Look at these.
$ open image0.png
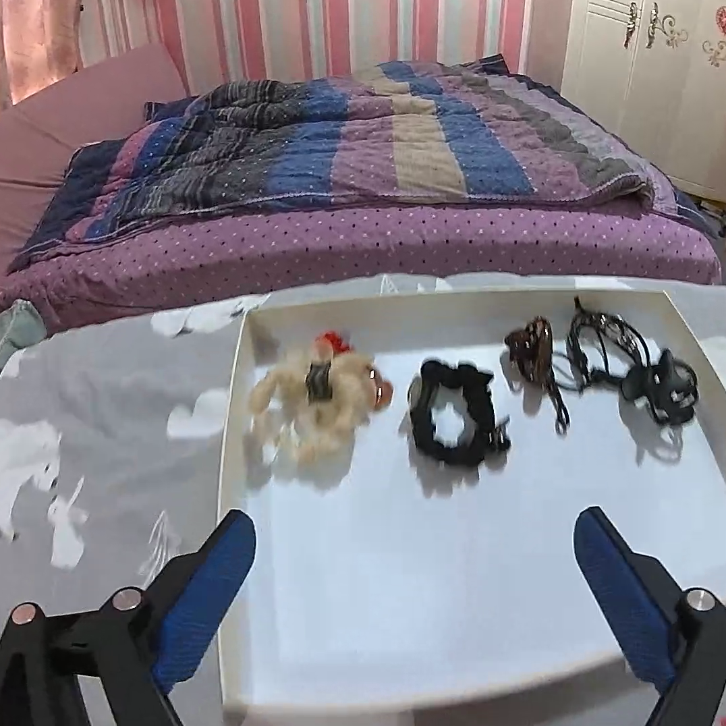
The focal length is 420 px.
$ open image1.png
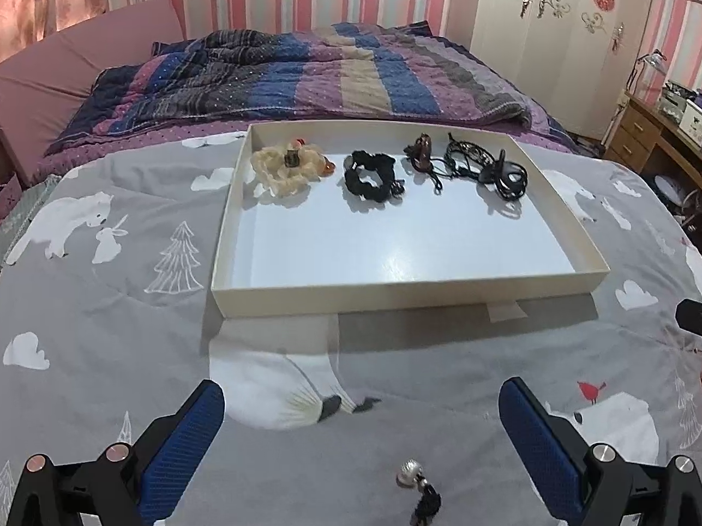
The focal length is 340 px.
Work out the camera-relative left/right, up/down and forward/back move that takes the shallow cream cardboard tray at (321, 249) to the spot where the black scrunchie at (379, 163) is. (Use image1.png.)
right by 5.1 cm, up by 9.7 cm, forward by 5.7 cm

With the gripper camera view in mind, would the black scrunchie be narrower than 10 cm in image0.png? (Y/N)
Y

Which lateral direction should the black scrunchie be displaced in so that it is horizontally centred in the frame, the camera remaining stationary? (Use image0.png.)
left

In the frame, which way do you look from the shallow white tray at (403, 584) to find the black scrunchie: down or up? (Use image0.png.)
up

